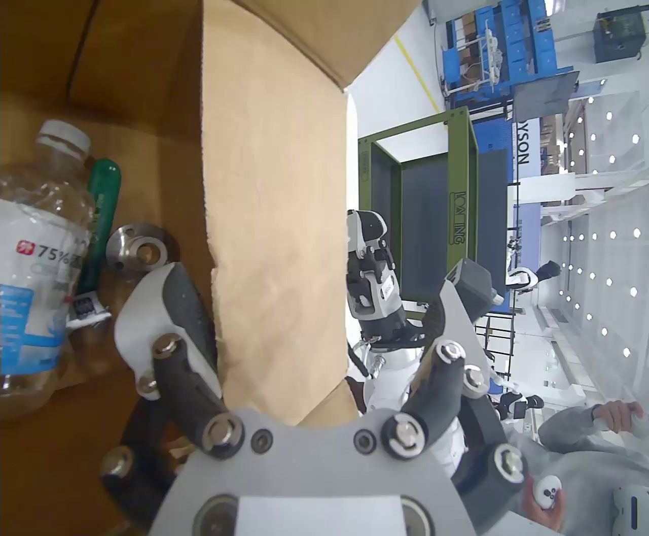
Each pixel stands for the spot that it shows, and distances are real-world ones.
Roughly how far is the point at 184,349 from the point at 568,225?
20.843ft

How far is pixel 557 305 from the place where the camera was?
4.424 meters

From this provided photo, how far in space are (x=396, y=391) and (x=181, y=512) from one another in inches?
10.57

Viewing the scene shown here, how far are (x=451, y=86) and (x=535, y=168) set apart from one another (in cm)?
186.0

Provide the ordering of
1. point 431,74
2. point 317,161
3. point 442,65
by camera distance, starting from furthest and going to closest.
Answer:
point 442,65
point 431,74
point 317,161

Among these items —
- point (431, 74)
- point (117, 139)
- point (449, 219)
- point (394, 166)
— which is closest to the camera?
point (117, 139)

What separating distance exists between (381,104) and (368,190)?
64.41 inches

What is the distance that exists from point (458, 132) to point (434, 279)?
61.6 cm

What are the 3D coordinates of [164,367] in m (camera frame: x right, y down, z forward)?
(-0.047, 0.030, 0.073)

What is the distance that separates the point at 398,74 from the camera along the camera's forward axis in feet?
7.628

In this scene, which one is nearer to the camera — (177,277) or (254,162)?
(177,277)

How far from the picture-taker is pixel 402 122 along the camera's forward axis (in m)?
2.420

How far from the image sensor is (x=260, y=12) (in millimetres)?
121

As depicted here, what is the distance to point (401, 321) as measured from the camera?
280 mm

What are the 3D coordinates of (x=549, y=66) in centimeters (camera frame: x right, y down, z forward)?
(320.2, -280.1, 290.6)

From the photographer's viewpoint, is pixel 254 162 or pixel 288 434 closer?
pixel 288 434

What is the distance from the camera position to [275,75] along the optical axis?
132 mm

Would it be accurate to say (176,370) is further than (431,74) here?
No

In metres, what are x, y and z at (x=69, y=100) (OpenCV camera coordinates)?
(-0.189, -0.130, 0.165)

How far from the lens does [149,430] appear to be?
70 millimetres

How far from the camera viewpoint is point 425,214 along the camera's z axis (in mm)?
1125

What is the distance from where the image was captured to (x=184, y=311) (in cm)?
9.3

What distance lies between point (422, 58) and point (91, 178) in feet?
13.479
